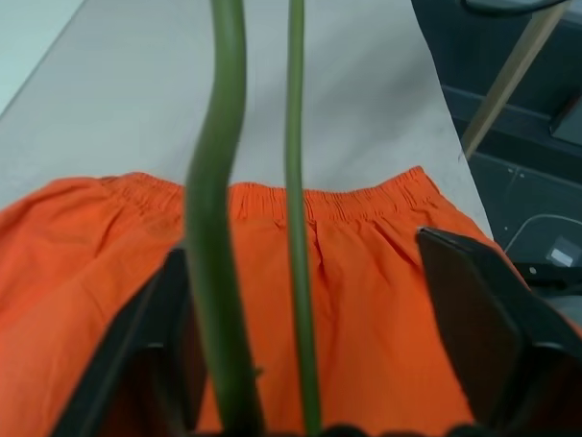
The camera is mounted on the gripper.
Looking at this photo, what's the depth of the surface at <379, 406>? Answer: About 19 centimetres.
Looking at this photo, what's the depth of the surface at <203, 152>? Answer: About 7 centimetres.
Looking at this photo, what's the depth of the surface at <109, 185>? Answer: About 26 centimetres.
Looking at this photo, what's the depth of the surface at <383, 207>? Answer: About 27 centimetres.
